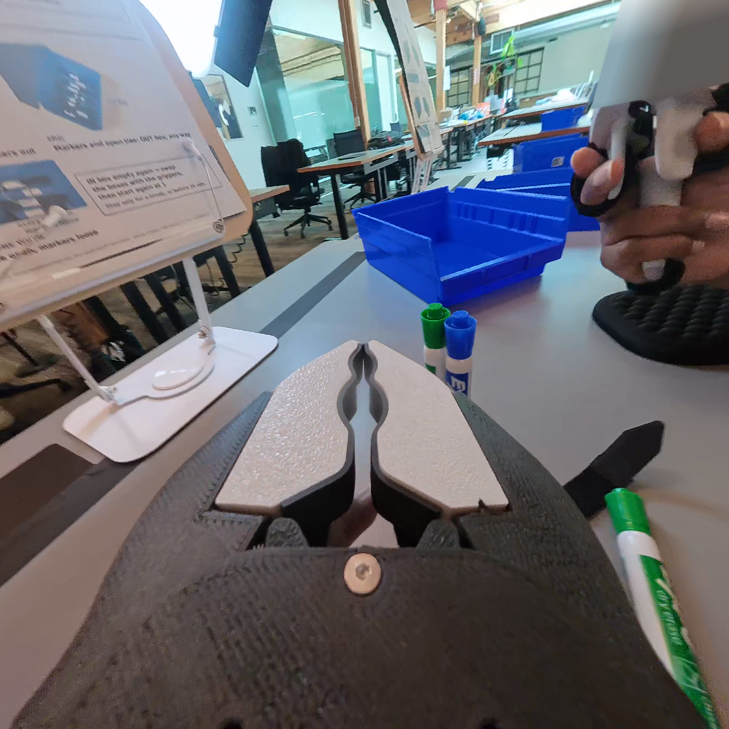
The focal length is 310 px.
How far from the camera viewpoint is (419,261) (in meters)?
0.41

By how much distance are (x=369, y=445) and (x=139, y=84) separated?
40.9cm

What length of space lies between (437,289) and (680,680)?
362 mm

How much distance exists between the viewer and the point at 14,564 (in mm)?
230

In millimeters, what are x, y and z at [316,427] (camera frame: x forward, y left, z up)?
(83, 13, -17)

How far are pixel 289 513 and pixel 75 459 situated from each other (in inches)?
14.84

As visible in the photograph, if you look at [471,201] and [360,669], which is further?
[471,201]

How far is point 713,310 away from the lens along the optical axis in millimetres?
304

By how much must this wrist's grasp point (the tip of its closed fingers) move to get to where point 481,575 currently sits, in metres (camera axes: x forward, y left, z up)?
(-0.095, -0.019, -0.043)

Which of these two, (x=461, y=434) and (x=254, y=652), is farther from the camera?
(x=461, y=434)

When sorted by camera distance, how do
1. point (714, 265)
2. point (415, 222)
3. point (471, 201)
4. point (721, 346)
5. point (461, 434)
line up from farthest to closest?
point (415, 222), point (471, 201), point (721, 346), point (714, 265), point (461, 434)

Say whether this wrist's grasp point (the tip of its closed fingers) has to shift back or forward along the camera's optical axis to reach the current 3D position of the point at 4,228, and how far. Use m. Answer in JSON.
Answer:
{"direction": "forward", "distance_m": 0.080}

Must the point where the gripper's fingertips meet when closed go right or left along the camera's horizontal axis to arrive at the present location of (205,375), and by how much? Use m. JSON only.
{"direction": "left", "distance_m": 0.197}

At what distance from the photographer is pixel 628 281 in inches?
10.24

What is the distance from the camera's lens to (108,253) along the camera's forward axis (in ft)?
0.88

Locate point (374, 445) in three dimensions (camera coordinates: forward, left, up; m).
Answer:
(0.078, -0.002, -0.021)

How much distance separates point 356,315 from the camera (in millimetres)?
460

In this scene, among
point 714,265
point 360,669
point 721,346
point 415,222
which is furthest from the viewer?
point 415,222

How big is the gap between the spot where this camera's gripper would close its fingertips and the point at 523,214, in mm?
464

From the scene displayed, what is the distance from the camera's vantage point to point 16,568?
0.744 ft

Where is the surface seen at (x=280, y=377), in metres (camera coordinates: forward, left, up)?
(0.365, 0.100, -0.016)

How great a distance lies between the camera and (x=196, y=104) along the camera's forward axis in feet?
1.10

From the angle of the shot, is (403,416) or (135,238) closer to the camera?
(403,416)

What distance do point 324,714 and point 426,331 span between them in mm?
180

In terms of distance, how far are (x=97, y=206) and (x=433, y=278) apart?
349mm

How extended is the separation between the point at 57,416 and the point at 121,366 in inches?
60.07

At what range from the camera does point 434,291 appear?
413 millimetres
